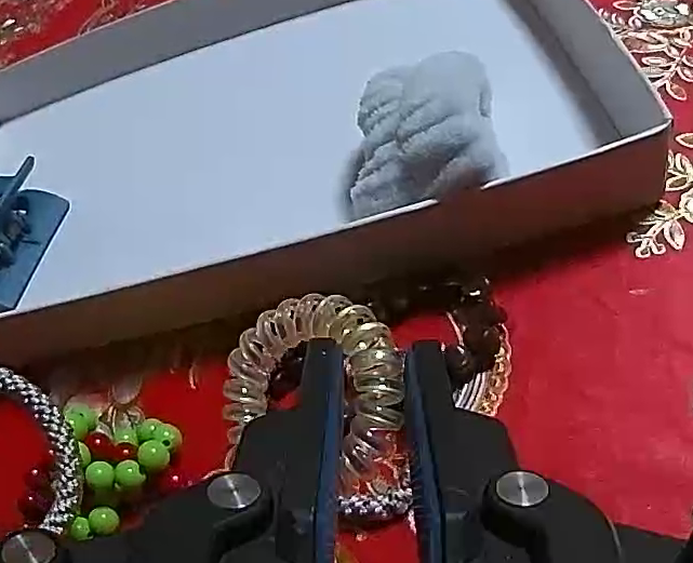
- Find the real distance, not the image one, between pixel (175, 521) and pixel (114, 406). Report lengths in centimeters. Roughly is fine.
- around 16 cm
- i need the depth for pixel (351, 75)
Report lengths in centimeters. Roughly is fine.
- around 30 cm
- What's the distance to pixel (114, 406) from the camera position? Report lengths in centimeters. Roughly is fine.
- around 22 cm
- What depth would a depth sensor at the camera report for pixel (238, 160)? Report lengths in centimeters. Roughly is fine.
- around 28 cm
- Pixel (175, 521) or pixel (108, 30): which one is farther away from the camera?
- pixel (108, 30)
